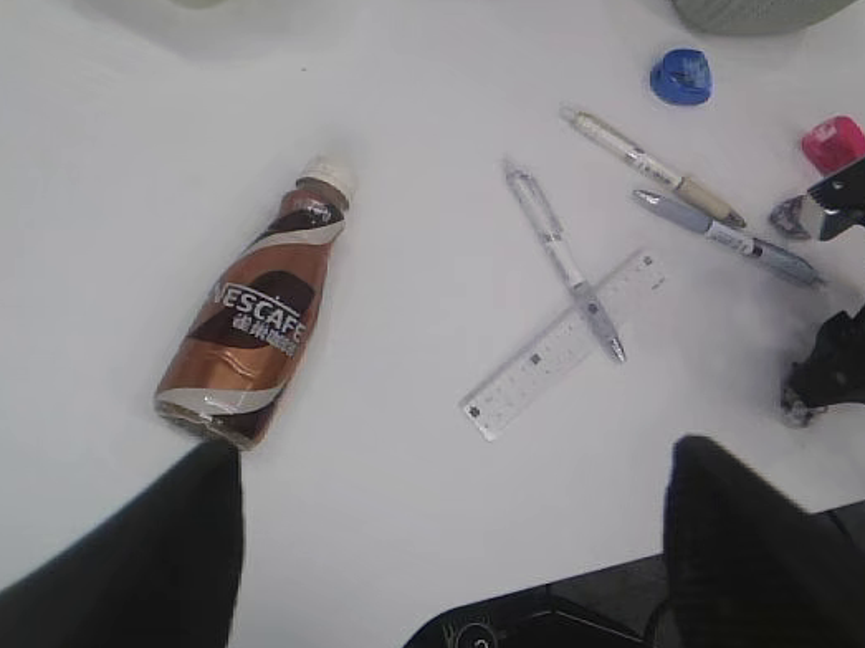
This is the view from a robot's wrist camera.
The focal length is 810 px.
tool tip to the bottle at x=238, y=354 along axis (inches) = 10.1
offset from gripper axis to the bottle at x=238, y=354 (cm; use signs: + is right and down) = [-10.3, 10.3]
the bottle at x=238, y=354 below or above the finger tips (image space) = above
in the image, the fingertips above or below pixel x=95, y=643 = above
